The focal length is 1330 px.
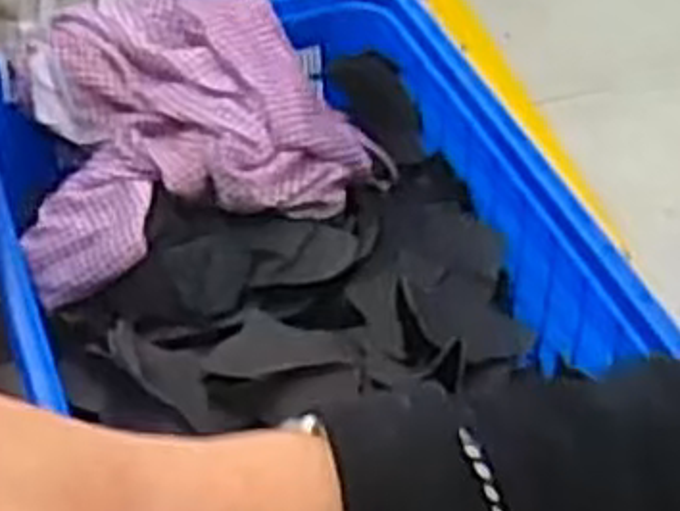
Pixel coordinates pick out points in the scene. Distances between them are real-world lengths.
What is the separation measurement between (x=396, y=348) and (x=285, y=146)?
274mm

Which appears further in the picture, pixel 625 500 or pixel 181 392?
pixel 181 392

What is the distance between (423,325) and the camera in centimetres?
119.3

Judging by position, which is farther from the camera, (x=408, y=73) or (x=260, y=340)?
(x=408, y=73)

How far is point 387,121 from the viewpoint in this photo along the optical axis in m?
1.474

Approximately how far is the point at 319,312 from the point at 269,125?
21.6cm

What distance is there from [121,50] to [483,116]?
0.384m

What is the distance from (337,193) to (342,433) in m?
1.029

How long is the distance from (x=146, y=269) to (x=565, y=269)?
1.322ft

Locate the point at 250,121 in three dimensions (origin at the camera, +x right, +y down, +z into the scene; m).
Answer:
(-0.091, -0.134, 1.353)

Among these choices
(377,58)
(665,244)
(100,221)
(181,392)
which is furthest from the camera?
(665,244)

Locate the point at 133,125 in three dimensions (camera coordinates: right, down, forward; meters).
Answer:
(-0.211, -0.132, 1.362)

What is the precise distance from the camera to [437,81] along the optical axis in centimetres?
142.7

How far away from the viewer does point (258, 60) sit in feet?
4.694

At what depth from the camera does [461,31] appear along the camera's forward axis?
2.264 metres

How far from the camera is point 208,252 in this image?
4.344 ft

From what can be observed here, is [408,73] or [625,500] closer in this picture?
[625,500]

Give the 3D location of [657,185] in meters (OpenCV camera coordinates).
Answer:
(0.435, -0.095, 1.859)

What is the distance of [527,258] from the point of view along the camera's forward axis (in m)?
1.288

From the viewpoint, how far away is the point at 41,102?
141.5 centimetres

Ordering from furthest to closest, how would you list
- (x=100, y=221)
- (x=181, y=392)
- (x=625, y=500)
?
(x=100, y=221) → (x=181, y=392) → (x=625, y=500)

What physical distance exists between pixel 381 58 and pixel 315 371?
1.423 feet

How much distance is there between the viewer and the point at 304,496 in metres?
0.323
